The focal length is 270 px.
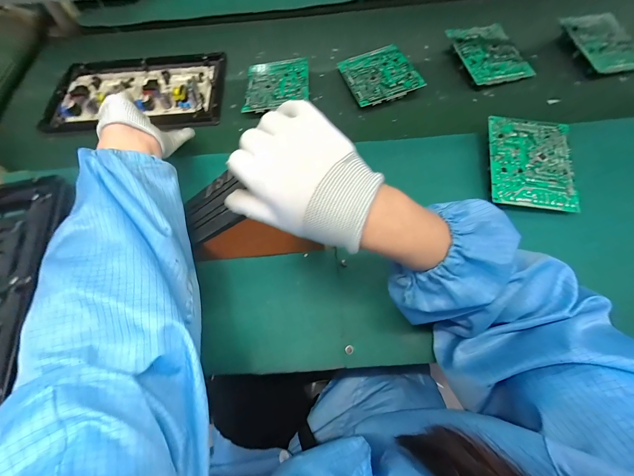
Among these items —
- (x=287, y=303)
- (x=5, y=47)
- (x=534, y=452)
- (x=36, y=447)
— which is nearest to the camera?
(x=36, y=447)

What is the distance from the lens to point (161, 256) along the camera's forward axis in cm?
25.4

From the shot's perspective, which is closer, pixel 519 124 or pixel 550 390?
pixel 550 390

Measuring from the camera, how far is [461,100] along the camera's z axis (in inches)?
19.31

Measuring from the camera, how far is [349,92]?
1.639ft

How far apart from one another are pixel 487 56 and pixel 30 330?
2.364 feet

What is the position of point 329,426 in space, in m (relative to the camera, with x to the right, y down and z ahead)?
(0.020, 0.302, 0.434)

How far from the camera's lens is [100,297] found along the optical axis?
211mm

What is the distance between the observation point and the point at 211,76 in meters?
0.540

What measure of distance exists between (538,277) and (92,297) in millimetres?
378

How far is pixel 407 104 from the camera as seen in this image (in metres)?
0.498

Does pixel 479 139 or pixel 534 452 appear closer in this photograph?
pixel 534 452

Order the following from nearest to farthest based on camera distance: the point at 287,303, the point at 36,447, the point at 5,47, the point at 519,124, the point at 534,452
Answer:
the point at 36,447, the point at 534,452, the point at 287,303, the point at 519,124, the point at 5,47

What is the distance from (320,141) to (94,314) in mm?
223

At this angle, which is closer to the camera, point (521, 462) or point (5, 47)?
point (521, 462)

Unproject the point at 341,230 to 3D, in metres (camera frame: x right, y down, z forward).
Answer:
(0.018, -0.005, 0.199)

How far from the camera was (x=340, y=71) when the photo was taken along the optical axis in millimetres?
521

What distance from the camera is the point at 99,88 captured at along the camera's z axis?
54.2 cm

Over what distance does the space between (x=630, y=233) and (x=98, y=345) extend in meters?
0.645

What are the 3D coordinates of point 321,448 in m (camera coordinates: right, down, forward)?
(0.005, 0.205, 0.264)

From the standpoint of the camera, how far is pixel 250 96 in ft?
1.645

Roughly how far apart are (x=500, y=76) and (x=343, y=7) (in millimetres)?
344

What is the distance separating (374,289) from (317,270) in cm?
7.9
